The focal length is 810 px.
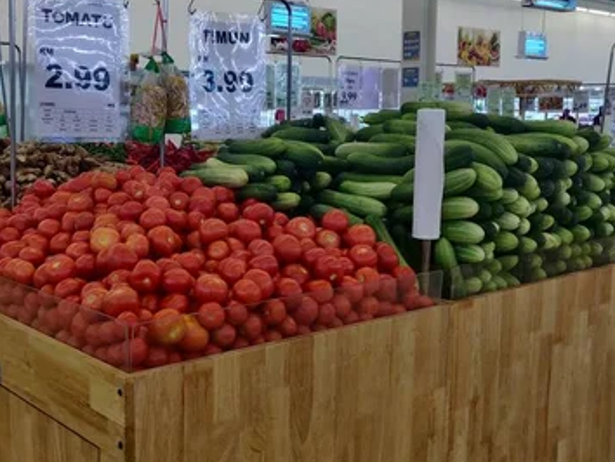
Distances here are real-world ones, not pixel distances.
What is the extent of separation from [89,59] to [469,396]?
6.35 feet

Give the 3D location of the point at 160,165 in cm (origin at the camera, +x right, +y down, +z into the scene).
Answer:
(-68, -30, 370)

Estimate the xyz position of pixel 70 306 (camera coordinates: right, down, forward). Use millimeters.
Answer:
(-606, 193, 2012)

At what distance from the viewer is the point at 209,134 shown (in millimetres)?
3772

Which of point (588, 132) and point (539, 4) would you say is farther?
point (539, 4)

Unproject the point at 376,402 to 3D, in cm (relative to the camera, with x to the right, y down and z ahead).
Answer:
(20, 51, 243)

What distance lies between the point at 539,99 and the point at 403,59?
7061 mm

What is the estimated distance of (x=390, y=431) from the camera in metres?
2.50

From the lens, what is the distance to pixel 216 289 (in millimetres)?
2125

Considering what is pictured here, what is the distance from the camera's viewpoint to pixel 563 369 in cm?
325

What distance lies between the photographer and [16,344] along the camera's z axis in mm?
2183

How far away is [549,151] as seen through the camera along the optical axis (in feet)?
10.5

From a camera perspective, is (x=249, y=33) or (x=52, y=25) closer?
(x=52, y=25)

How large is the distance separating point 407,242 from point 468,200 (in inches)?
9.9

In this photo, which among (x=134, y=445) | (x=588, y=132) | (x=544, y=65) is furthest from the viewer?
(x=544, y=65)

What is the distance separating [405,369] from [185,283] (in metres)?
0.79

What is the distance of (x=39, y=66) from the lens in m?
3.06

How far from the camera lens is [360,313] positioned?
239 centimetres

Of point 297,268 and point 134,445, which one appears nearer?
point 134,445

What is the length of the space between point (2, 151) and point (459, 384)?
8.58 ft

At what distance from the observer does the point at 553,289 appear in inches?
124

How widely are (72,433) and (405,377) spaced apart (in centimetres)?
104

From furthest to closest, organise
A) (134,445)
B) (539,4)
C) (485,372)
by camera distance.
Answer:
(539,4)
(485,372)
(134,445)
